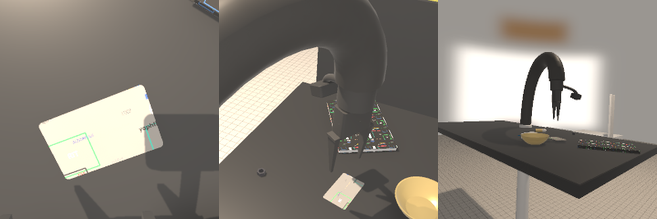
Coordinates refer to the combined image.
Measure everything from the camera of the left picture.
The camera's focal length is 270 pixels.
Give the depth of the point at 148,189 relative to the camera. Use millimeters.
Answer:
227
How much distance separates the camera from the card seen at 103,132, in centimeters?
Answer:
20.9
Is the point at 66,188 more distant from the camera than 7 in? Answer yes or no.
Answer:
Yes.
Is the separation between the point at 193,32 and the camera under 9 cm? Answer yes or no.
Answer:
No.
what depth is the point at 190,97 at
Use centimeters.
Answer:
20.4
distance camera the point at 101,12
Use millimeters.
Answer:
184
